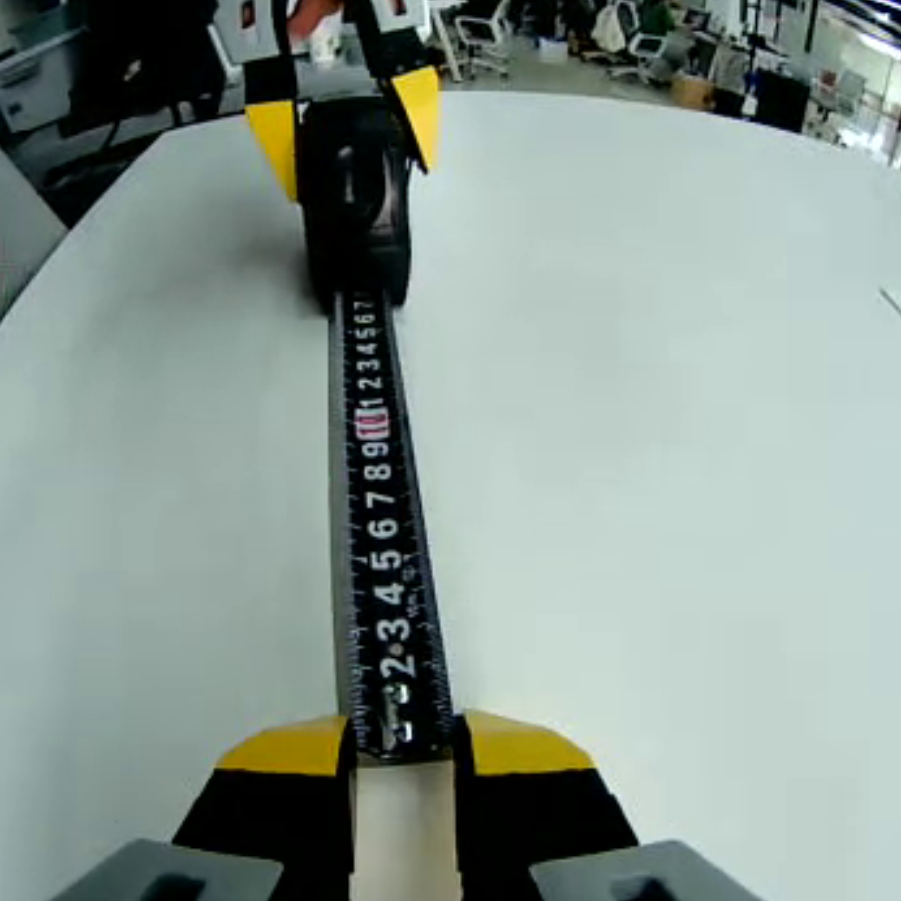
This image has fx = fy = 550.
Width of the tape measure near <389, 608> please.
~2.3 centimetres.
